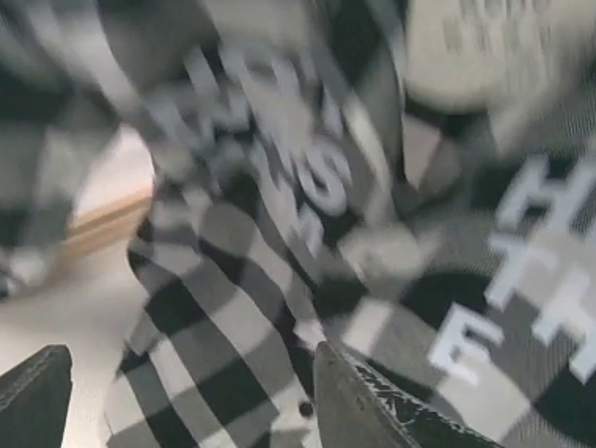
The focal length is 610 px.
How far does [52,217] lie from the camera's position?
0.304 metres

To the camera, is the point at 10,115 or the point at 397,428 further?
the point at 10,115

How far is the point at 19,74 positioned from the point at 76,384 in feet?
1.064

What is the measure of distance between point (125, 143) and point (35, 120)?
434mm

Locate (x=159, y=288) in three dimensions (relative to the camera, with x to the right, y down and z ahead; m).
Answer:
(-0.106, 0.049, 0.457)

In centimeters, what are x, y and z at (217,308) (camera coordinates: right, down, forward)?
(-5.9, 6.2, 44.2)

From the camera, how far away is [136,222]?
1.928 feet

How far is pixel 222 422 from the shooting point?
17.45 inches

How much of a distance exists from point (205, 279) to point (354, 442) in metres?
0.340

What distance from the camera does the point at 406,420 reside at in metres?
0.095

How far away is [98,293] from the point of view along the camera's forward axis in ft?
1.766

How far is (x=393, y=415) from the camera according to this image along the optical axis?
0.320ft

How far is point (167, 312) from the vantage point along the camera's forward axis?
1.505 ft

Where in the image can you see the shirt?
(250, 263)

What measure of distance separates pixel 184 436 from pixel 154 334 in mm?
80

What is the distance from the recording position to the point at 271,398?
44.1 centimetres
